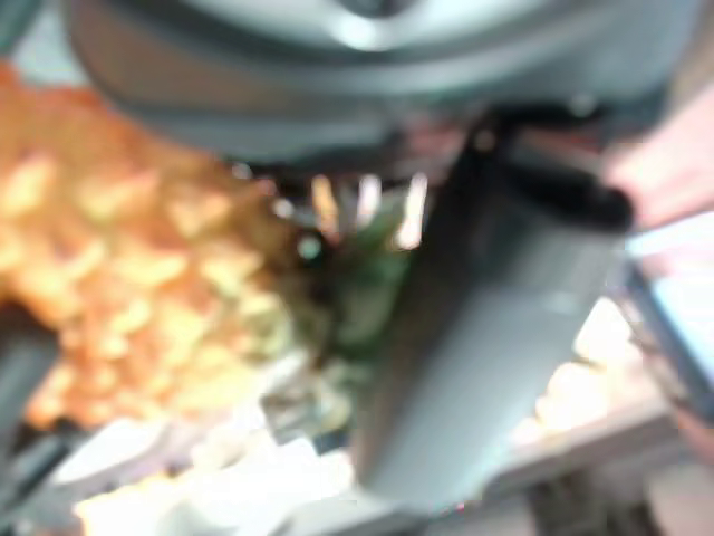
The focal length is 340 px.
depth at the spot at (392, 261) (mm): 92
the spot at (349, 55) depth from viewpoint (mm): 49
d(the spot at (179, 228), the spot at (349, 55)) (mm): 55
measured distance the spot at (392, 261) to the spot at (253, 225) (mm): 37
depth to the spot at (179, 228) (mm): 78
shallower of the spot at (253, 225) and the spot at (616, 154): spot at (616, 154)
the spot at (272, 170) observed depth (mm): 78
